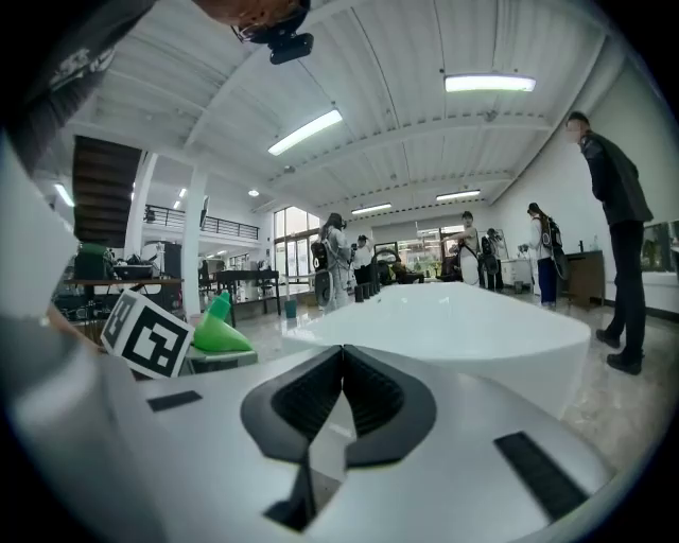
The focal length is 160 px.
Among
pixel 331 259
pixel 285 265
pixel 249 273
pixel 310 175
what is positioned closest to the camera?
pixel 331 259

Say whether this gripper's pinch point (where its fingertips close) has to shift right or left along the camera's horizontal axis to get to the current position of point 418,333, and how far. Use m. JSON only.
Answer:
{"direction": "right", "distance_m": 0.185}

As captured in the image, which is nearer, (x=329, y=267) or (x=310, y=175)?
(x=329, y=267)

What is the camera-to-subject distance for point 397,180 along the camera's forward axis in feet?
11.088

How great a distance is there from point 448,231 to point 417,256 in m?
1.165

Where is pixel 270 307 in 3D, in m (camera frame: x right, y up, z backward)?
(-1.496, -0.804, -3.187)

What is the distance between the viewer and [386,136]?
6.447 ft

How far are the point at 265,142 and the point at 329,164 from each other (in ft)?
3.715

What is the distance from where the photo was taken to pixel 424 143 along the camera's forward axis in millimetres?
2116

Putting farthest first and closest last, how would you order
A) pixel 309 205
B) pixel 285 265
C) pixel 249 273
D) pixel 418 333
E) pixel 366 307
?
pixel 285 265
pixel 309 205
pixel 249 273
pixel 366 307
pixel 418 333

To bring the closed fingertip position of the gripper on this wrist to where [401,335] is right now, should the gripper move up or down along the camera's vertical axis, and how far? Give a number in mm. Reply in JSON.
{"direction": "down", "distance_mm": 98}

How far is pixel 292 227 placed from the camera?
212.04 inches

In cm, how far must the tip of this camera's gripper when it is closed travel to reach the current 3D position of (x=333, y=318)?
44.1

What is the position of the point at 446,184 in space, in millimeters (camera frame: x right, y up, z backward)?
(2490, 2014, -3135)

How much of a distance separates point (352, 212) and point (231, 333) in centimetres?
461.7

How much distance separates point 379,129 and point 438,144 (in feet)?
3.627

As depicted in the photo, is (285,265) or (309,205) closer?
(309,205)

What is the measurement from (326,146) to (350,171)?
34.41 inches

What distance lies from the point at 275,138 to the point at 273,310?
10.533ft

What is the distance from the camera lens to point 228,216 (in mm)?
5512

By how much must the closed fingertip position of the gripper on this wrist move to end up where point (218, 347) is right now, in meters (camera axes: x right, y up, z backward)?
(-0.165, -0.057, -0.073)

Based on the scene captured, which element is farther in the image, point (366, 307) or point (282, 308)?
point (282, 308)

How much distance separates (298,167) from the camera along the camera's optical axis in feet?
9.068

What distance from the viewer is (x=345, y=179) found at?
11.073 ft

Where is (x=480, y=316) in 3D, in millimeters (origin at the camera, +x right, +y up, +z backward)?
(402, -137, -368)

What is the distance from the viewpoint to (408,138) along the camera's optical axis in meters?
1.863

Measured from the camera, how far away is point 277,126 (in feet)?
5.782
